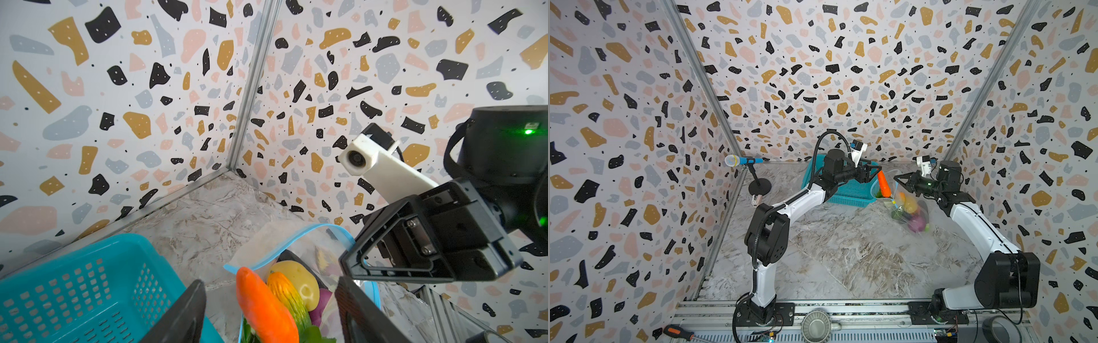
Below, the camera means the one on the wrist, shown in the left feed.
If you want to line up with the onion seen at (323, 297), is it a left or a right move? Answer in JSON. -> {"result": "right"}
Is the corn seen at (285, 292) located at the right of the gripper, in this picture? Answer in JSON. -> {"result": true}
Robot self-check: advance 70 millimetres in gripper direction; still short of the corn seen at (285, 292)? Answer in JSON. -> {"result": true}
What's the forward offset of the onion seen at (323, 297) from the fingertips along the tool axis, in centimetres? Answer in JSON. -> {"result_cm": 15}
